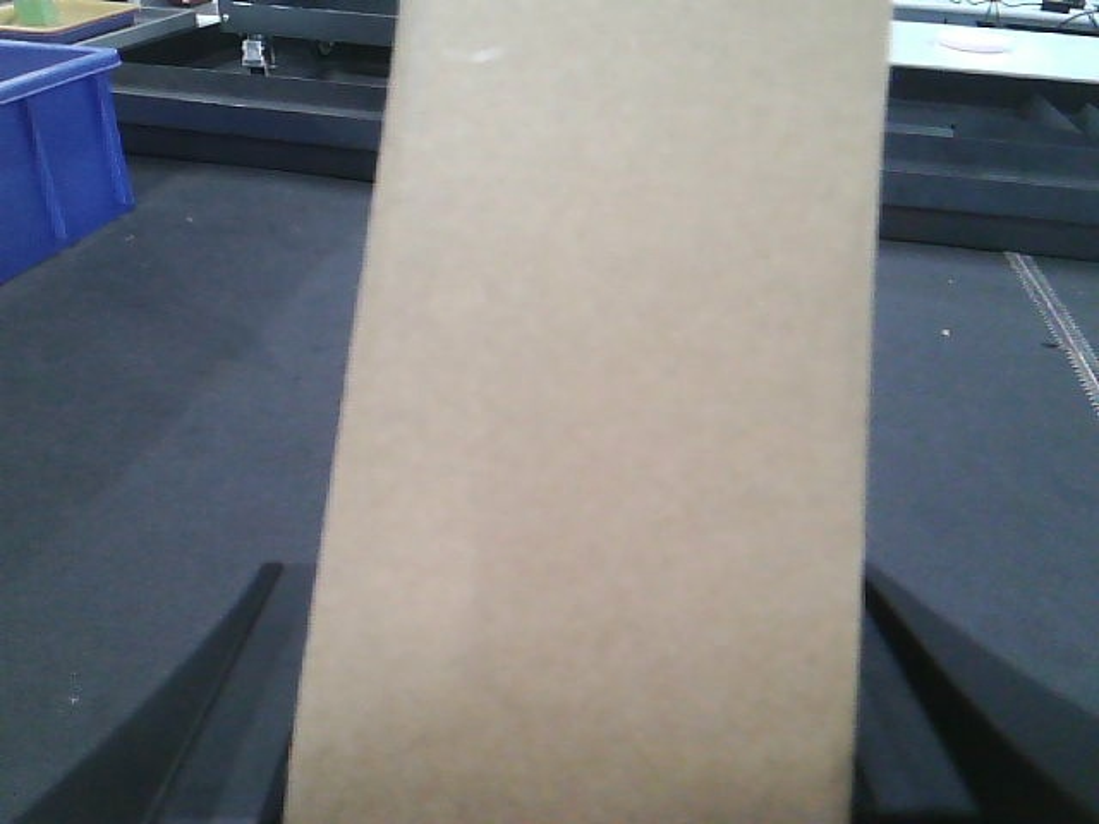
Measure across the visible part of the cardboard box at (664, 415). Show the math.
Physical span ≈ 4.9 cm
Endpoints: (343, 400), (866, 425)
Span in pixels = √((866 − 343)² + (425 − 400)²) = 524 px
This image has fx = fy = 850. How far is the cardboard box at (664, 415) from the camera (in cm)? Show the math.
Depth = focal length × physical span ÷ span in pixels = 850 × 4.9 ÷ 524 = 7.9 cm
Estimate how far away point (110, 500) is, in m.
0.577
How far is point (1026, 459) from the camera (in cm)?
64.0
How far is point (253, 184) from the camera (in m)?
1.082
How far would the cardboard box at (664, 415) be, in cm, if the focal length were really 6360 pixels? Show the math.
Depth = focal length × physical span ÷ span in pixels = 6360 × 4.9 ÷ 524 = 59.5 cm
